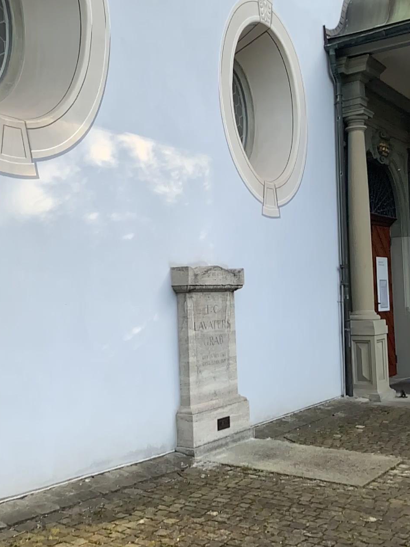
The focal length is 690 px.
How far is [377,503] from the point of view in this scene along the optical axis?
4.41 metres

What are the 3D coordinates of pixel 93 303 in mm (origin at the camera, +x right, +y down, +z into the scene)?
(-802, 217, 4916)

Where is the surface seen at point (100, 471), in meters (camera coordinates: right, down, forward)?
(-0.74, 1.40, 4.85)

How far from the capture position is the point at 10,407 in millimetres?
4313

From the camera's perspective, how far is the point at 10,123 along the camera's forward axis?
445 centimetres

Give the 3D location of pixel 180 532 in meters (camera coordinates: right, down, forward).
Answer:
(-0.14, 1.45, 3.86)

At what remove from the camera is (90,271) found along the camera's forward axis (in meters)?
4.92

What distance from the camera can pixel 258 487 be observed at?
475cm

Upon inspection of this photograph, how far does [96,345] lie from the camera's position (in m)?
4.91

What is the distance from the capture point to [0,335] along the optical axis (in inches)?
168

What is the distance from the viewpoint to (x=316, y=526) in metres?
3.99

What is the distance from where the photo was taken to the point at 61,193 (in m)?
4.78
